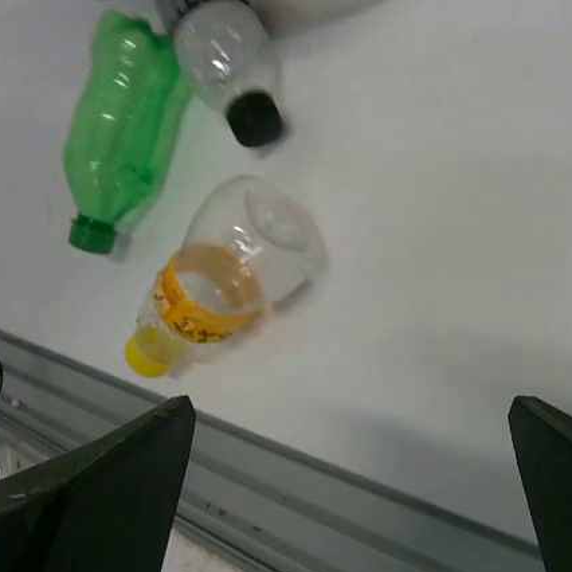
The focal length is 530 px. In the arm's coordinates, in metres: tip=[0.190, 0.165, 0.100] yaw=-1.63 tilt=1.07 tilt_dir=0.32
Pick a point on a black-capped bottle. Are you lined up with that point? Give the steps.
Black-capped bottle: at (227, 61)
Where the gripper would land if it went straight down: (489, 397)
Offset right in the image ≈ -0.133 m
Offset up in the image ≈ 0.190 m
Image right, in the arm's axes = (cos(yaw), sin(yaw)) = (cos(-1.63), sin(-1.63)) = (-0.059, -0.998)
Image up, in the arm's axes = (-sin(yaw), cos(yaw)) = (0.998, -0.059)
Move = offset right × image right + offset up × image up = -0.133 × (-0.059, -0.998) + 0.190 × (0.998, -0.059) = (0.197, 0.122) m
Goal = tip + move = (0.190, 0.165) + (0.197, 0.122) = (0.387, 0.287) m
Distance to move = √(0.197² + 0.122²) = 0.232 m
Lined up (within 0.02 m)? 0.232 ≥ 0.02, so no
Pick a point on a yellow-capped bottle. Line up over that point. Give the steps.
Yellow-capped bottle: at (223, 282)
Where the gripper would land if it went straight down: (489, 397)
Offset right in the image ≈ -0.128 m
Offset up in the image ≈ 0.061 m
Image right, in the arm's axes = (cos(yaw), sin(yaw)) = (cos(-1.63), sin(-1.63)) = (-0.059, -0.998)
Image up, in the arm's axes = (-sin(yaw), cos(yaw)) = (0.998, -0.059)
Move = offset right × image right + offset up × image up = -0.128 × (-0.059, -0.998) + 0.061 × (0.998, -0.059) = (0.068, 0.124) m
Goal = tip + move = (0.190, 0.165) + (0.068, 0.124) = (0.258, 0.289) m
Distance to move = √(0.068² + 0.124²) = 0.141 m
Already lined up (within 0.02 m)? 0.141 ≥ 0.02, so no
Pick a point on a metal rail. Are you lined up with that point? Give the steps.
Metal rail: at (324, 497)
Where the gripper would land if it went straight down: (489, 397)
Offset right in the image ≈ -0.095 m
Offset up in the image ≈ -0.055 m
Image right, in the arm's axes = (cos(yaw), sin(yaw)) = (cos(-1.63), sin(-1.63)) = (-0.059, -0.998)
Image up, in the arm's axes = (-sin(yaw), cos(yaw)) = (0.998, -0.059)
Move = offset right × image right + offset up × image up = -0.095 × (-0.059, -0.998) + (-0.055) × (0.998, -0.059) = (-0.049, 0.098) m
Goal = tip + move = (0.190, 0.165) + (-0.049, 0.098) = (0.141, 0.263) m
Distance to move = √((-0.049)² + 0.098²) = 0.110 m
Lined up (within 0.02 m)? 0.110 ≥ 0.02, so no
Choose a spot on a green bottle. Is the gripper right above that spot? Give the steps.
Green bottle: at (122, 121)
Where the gripper would land if it went straight down: (489, 397)
Offset right in the image ≈ -0.232 m
Offset up in the image ≈ 0.184 m
Image right, in the arm's axes = (cos(yaw), sin(yaw)) = (cos(-1.63), sin(-1.63)) = (-0.059, -0.998)
Image up, in the arm's axes = (-sin(yaw), cos(yaw)) = (0.998, -0.059)
Move = offset right × image right + offset up × image up = -0.232 × (-0.059, -0.998) + 0.184 × (0.998, -0.059) = (0.197, 0.221) m
Goal = tip + move = (0.190, 0.165) + (0.197, 0.221) = (0.387, 0.386) m
Distance to move = √(0.197² + 0.221²) = 0.296 m
Lined up (within 0.02 m)? 0.296 ≥ 0.02, so no
